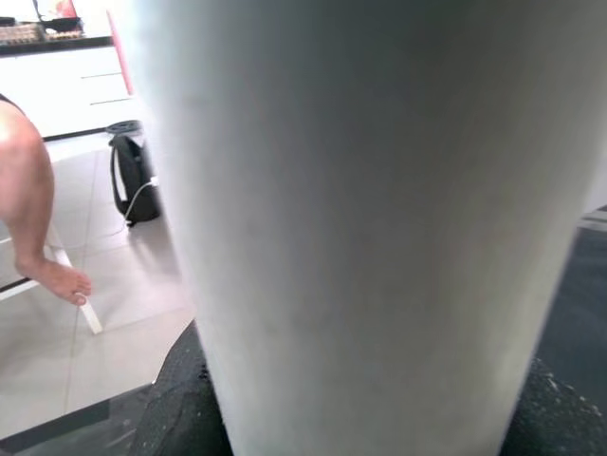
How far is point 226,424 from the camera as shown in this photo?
0.064 metres

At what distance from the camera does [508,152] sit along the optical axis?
4.1 cm

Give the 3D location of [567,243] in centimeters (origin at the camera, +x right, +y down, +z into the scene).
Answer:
(3.7, 0.3, 5.4)

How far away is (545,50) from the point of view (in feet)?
0.120

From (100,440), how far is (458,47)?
0.286m

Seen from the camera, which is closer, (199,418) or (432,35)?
(432,35)

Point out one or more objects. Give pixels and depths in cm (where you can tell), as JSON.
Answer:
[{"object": "leg", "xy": [360, 229], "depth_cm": 4.3}, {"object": "backpack", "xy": [133, 184]}]

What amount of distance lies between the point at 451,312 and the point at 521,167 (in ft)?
0.065

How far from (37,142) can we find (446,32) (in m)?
1.098

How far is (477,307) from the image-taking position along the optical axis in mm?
50

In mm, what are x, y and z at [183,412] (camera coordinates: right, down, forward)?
(-19, 30, 61)

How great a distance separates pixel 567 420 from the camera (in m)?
0.061

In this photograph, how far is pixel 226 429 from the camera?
64 mm

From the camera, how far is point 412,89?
0.037 meters

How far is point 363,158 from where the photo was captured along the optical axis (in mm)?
40

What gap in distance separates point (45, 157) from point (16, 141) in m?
0.070

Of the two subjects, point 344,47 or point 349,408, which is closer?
point 344,47

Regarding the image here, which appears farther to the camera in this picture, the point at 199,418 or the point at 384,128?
the point at 199,418
